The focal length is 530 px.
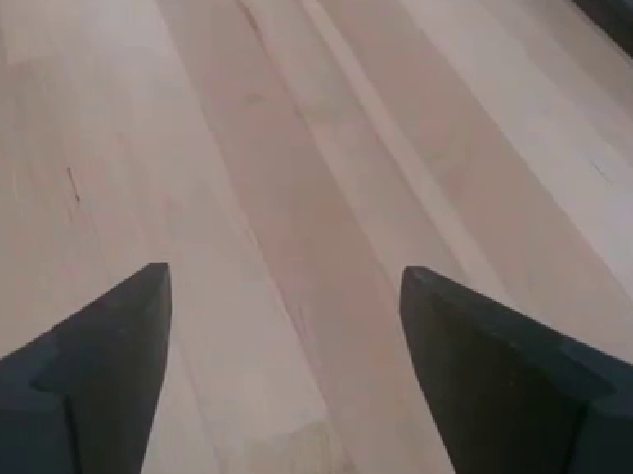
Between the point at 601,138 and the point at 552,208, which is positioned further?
the point at 601,138

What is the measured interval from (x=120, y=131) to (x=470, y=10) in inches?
8.83

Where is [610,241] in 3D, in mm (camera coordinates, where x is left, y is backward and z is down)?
(-133, -264, 1)

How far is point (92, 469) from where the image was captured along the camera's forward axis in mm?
64

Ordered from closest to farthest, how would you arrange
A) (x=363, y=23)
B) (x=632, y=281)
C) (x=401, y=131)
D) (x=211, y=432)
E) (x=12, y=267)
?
1. (x=211, y=432)
2. (x=12, y=267)
3. (x=632, y=281)
4. (x=401, y=131)
5. (x=363, y=23)

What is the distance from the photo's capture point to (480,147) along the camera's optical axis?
28.4 centimetres

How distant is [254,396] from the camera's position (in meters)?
0.210

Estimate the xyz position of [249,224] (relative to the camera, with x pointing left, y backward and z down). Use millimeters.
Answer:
(32, -246, -6)

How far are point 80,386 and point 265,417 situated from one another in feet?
0.514

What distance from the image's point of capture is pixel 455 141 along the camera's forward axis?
0.931ft

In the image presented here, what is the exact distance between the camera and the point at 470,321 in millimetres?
85

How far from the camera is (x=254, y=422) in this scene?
0.672ft

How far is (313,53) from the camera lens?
0.306m

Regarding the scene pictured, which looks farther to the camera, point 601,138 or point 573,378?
point 601,138

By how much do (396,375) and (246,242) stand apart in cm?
8.5

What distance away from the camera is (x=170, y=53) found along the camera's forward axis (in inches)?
11.60

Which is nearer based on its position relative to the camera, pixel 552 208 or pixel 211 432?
pixel 211 432

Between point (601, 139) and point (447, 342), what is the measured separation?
24.6cm

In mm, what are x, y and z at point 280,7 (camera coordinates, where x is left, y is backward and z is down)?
(22, -322, -141)

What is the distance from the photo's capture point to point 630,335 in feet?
0.795

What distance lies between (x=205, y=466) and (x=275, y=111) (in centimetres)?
17.5

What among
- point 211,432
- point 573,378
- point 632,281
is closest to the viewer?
point 573,378

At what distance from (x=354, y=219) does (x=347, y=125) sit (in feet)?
0.189
